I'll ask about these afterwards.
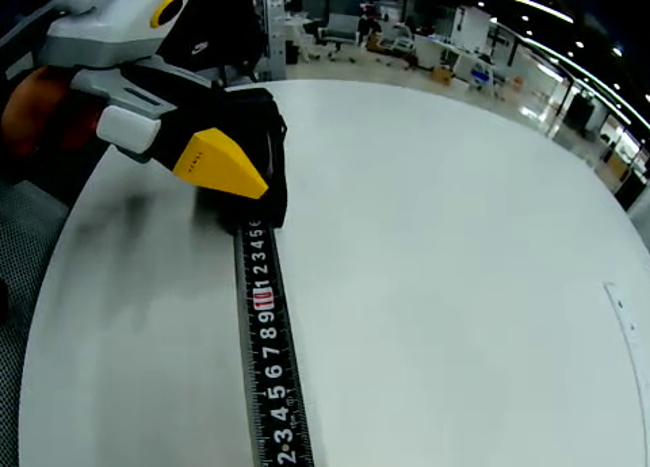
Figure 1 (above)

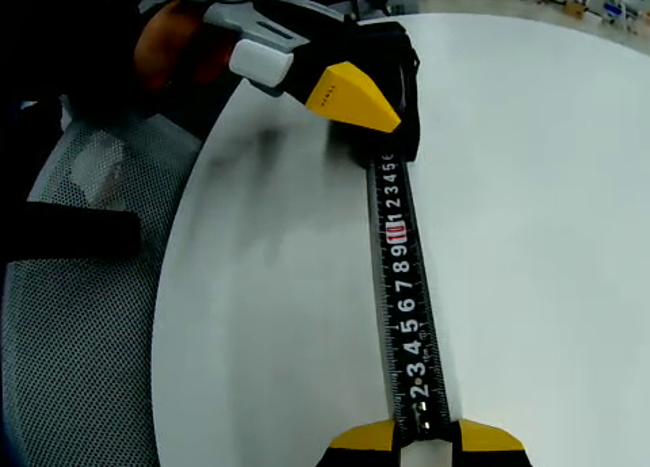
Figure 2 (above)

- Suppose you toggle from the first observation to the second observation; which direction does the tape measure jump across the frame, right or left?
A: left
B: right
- B
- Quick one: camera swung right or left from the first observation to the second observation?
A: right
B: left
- B
